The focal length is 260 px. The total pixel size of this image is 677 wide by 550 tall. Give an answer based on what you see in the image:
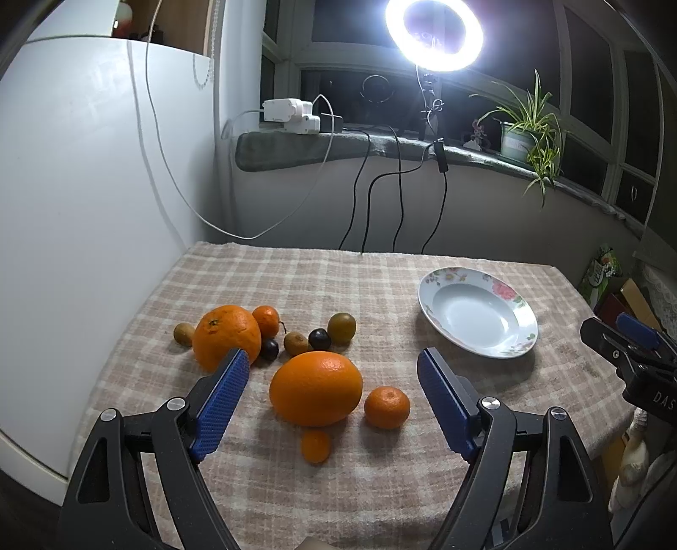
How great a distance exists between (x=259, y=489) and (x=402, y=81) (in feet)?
4.811

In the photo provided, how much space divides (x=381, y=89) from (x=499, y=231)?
0.951m

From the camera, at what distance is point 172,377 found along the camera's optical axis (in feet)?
0.741

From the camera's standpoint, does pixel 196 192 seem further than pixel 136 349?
Yes

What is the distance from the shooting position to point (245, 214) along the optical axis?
0.587 metres

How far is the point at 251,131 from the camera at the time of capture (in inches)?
25.90

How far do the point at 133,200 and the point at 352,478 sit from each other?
417 mm

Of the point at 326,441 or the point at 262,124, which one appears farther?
the point at 262,124

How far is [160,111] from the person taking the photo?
0.275 metres

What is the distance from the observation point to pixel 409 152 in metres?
0.485

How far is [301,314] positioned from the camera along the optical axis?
0.329 meters

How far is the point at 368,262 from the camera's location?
439mm

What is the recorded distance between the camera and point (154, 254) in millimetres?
342

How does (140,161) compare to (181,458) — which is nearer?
(181,458)

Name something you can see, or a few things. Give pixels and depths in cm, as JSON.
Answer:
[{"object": "large orange", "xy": [316, 388], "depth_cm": 18.2}, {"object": "plate", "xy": [518, 311], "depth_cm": 30.8}]

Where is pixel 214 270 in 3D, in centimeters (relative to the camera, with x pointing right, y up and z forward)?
(-19.5, 1.8, 39.5)

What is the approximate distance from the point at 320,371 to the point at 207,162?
508mm

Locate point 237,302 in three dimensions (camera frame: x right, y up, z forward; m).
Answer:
(-0.131, -0.029, 0.337)
